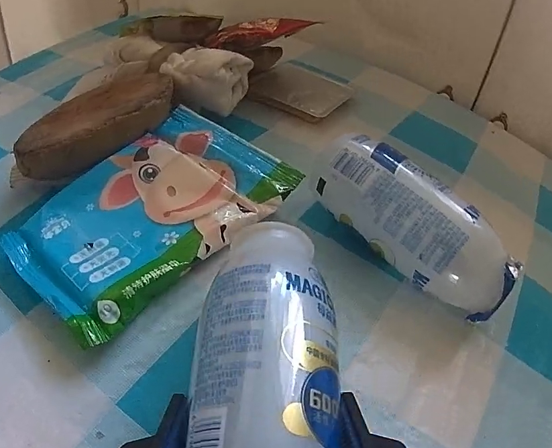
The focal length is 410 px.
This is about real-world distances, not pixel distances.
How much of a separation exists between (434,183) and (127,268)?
12.3 cm

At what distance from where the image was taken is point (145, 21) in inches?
9.28

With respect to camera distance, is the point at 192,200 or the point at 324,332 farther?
the point at 192,200

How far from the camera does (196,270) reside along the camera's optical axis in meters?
0.16

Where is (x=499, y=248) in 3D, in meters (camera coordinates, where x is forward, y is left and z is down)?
(0.142, -0.086, 0.006)

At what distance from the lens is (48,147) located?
0.16 m

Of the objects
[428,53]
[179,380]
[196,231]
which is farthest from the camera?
[428,53]

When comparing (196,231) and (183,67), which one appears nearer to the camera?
(196,231)

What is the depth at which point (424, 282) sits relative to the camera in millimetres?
154

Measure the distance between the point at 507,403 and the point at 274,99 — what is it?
8.51 inches

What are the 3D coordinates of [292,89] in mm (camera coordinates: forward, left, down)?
(273, -11, -93)

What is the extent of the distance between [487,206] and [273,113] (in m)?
0.14

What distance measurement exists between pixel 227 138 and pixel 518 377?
0.560 feet

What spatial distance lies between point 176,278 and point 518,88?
309 mm

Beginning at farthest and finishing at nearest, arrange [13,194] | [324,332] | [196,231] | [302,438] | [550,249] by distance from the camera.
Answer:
1. [550,249]
2. [13,194]
3. [196,231]
4. [324,332]
5. [302,438]

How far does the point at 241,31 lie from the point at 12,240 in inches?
6.68

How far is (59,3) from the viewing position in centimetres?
51.5

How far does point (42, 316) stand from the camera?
139 millimetres

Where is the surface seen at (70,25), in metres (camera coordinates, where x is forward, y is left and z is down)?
(0.534, 0.309, -0.324)

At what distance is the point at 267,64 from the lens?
10.84 inches

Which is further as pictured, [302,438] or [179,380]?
[179,380]

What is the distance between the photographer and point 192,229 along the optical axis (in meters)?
0.16

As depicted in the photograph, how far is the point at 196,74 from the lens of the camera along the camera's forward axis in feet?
0.67
